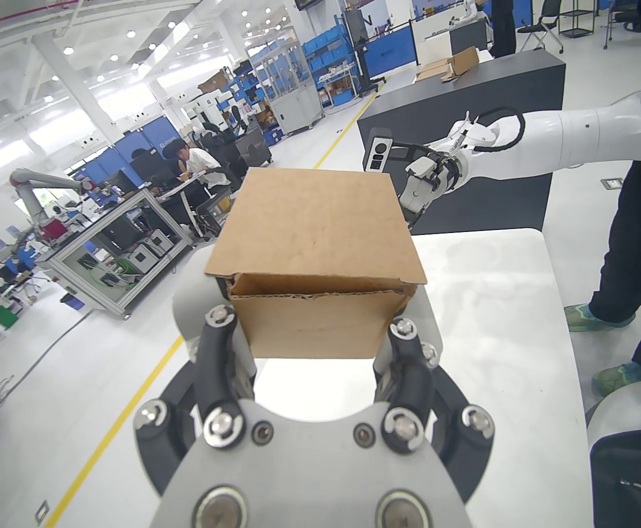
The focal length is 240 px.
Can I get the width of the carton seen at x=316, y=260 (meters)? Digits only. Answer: 0.085
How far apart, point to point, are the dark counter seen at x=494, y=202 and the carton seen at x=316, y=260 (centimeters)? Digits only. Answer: 131.6
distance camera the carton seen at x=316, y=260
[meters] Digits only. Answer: 0.095
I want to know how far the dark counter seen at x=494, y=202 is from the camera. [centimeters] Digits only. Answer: 106.7
